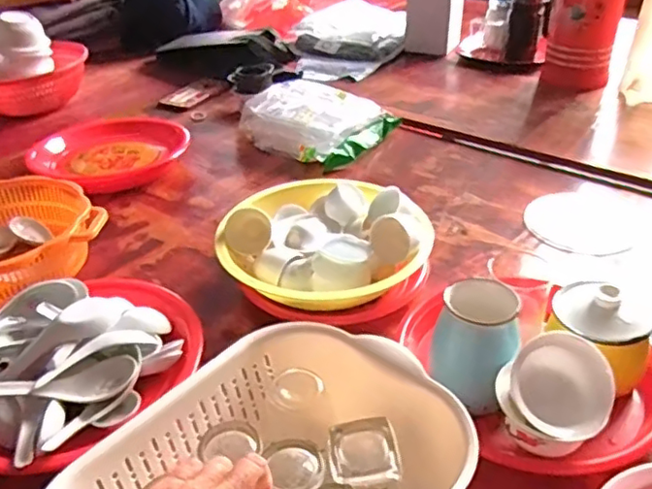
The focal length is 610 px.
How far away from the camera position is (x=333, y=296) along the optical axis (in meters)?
0.674

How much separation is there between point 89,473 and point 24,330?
0.773ft

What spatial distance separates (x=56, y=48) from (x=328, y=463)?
3.800 feet

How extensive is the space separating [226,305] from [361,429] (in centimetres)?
31.5

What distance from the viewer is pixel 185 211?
919 millimetres

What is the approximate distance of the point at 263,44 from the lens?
1.381 metres

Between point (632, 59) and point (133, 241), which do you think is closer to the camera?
point (133, 241)

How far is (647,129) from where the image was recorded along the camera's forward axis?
3.873 feet

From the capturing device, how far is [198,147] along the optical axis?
114.1cm

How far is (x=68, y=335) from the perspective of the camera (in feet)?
1.941

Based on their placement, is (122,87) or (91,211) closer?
(91,211)

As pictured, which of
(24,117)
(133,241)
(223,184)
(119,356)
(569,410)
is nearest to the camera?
(569,410)

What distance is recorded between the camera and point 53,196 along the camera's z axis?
0.842 meters

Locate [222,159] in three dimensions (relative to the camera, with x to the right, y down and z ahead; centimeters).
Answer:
(-19.2, -15.8, 113.3)

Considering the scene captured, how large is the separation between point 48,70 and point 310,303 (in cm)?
91.0

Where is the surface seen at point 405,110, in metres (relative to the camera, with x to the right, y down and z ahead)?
(0.149, -0.254, 1.151)

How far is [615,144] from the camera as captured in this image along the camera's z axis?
1209 millimetres

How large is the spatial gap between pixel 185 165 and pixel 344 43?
62.0 cm

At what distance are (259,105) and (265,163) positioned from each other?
0.107 m

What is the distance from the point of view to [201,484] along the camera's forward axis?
0.374 m

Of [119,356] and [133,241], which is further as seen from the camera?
[133,241]

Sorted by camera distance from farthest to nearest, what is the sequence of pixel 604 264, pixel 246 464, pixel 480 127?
pixel 480 127
pixel 604 264
pixel 246 464

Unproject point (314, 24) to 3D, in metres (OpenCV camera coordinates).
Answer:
(-0.027, -0.539, 1.496)
